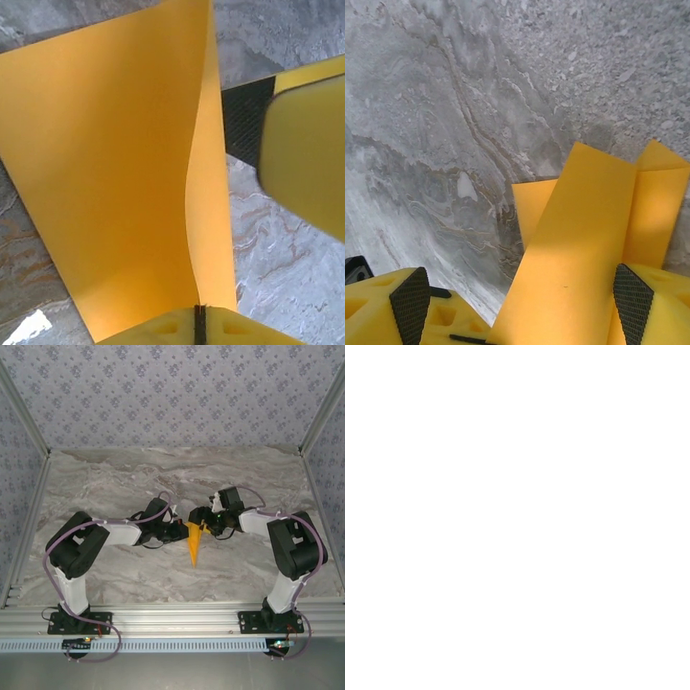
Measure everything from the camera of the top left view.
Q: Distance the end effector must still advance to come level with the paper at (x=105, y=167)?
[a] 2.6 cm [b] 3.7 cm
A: [a] 2.6 cm
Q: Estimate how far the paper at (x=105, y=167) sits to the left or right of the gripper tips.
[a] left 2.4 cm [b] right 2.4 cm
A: [a] left 2.4 cm
